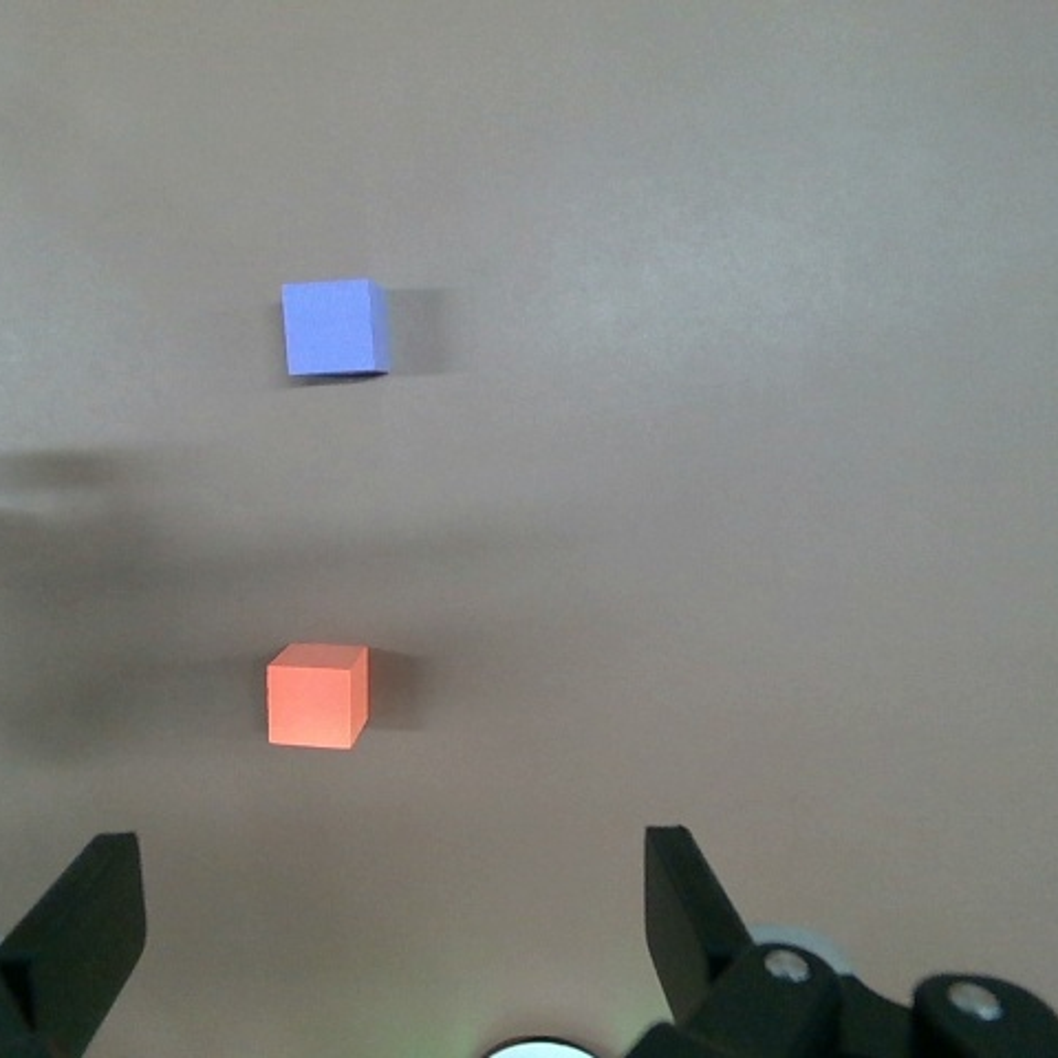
Would the orange block @ (316, 677) go between two walls 3 cm apart? -> No
Camera-to-orange block @ (316, 677) range? Reply in plain English. -> Roughly 61.5 cm.
depth of the blue block @ (336, 320)
Reply in plain English. -> Somewhere near 57.3 cm.
